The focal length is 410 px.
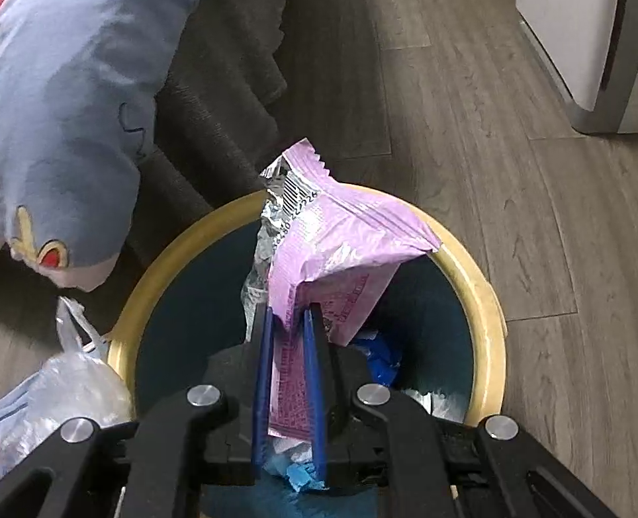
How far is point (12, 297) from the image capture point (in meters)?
0.673

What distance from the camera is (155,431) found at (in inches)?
2.66

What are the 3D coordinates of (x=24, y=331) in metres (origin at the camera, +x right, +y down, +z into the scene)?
(-0.557, 0.154, 0.625)

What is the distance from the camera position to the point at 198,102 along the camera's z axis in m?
0.339

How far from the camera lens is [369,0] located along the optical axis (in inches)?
36.39

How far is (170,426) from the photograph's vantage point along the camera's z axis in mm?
69

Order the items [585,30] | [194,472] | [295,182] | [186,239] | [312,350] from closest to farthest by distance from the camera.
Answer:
[194,472], [312,350], [295,182], [186,239], [585,30]

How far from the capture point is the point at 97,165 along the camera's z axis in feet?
0.667

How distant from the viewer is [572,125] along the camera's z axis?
58.7cm

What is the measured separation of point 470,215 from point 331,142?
0.275m

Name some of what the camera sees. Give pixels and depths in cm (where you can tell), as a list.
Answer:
- pink foil snack wrapper [339,243]: 11.4 cm
- clear bag [75,392]

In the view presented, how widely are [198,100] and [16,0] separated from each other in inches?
7.55

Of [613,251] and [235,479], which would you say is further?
[613,251]

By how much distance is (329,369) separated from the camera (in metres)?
0.092

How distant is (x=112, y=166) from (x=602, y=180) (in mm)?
664

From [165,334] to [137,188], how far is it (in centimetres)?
12.2

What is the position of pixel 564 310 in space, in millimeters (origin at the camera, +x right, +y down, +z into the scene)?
(322, 74, 461)
